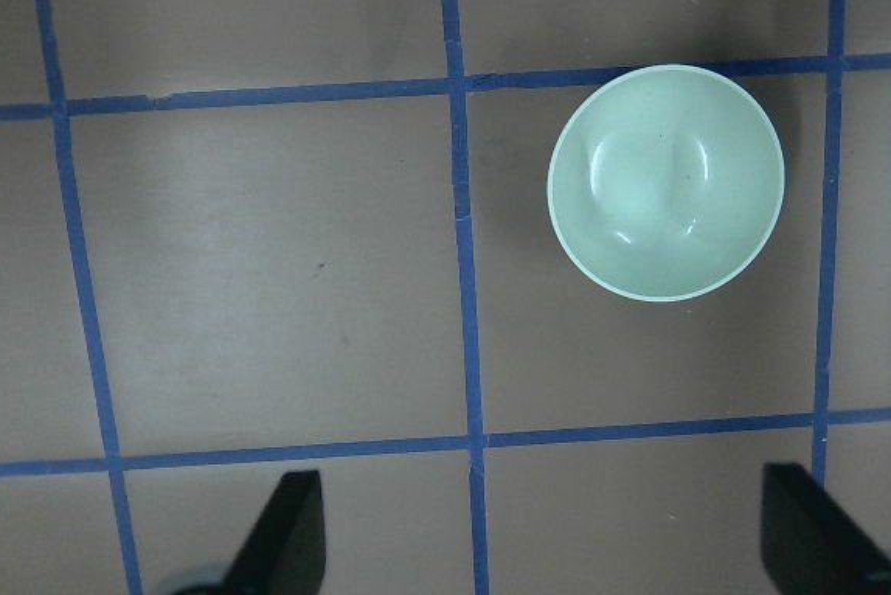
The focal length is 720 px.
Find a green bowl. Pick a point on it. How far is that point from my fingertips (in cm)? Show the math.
Where the fingertips would meet: pixel (539, 487), depth ≈ 16.0 cm
Green bowl: pixel (665, 180), depth ≈ 46.0 cm
Forward = object depth - fingertip depth = 46.0 - 16.0 = 30.0 cm
Right of the fingertips ≈ 10.1 cm
Down from the fingertips ≈ -8.3 cm
Total distance = sqrt(forward^2 + right^2 + down^2) = sqrt(30.0^2 + 10.1^2 + (-8.3)^2) = 32.7 cm
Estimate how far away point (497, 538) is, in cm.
50.6
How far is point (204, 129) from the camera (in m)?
0.448
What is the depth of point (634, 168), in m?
0.458
